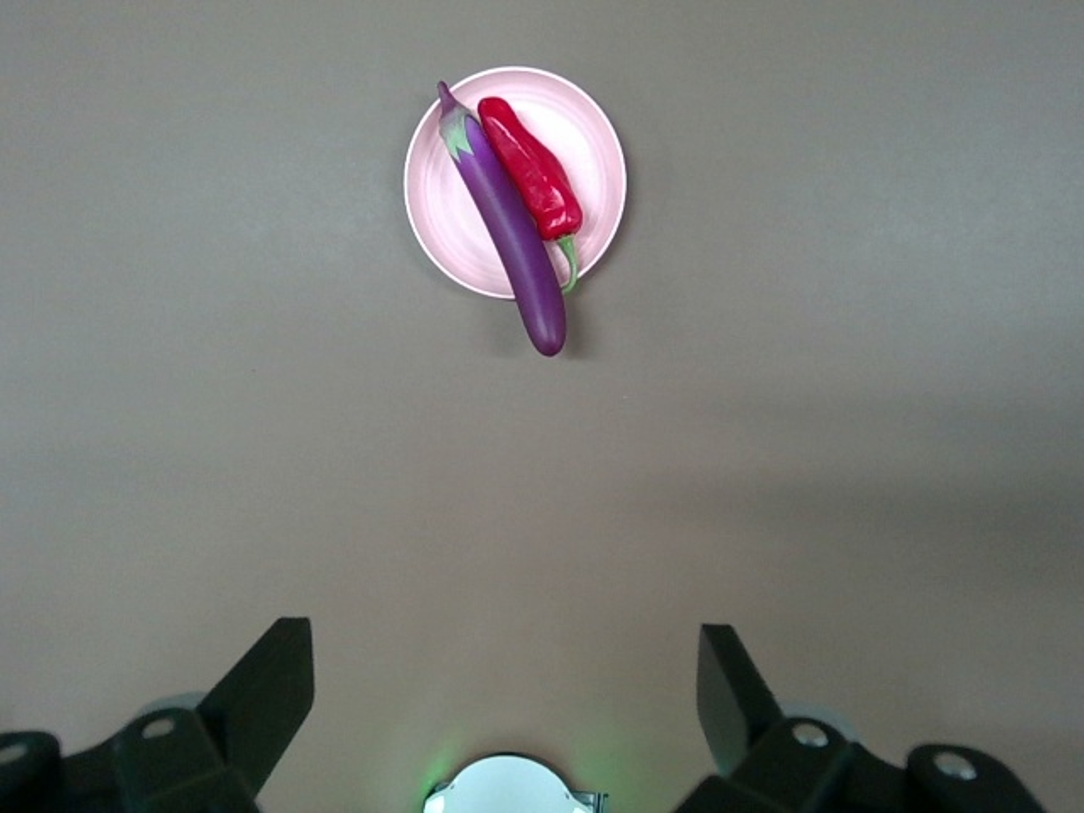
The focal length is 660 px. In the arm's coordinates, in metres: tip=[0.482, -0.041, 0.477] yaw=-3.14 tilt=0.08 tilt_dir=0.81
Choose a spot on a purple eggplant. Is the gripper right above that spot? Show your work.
Purple eggplant: at (514, 232)
Where the gripper would land: (564, 405)
Error right in the image ≈ -0.038 m
Error up in the image ≈ 0.157 m
Image right, in the arm's axes = (cos(yaw), sin(yaw)) = (cos(-3.14), sin(-3.14)) = (-1.000, -0.002)
Image up, in the arm's axes = (-sin(yaw), cos(yaw)) = (0.002, -1.000)
Move = error right × image right + error up × image up = -0.038 × (-1.000, -0.002) + 0.157 × (0.002, -1.000) = (0.038, -0.157) m
Goal = tip + move = (0.482, -0.041) + (0.038, -0.157) = (0.520, -0.198) m
Distance to move = √(0.038² + (-0.157)²) = 0.162 m
Lined up (within 0.02 m)? 0.162 ≥ 0.02, so no
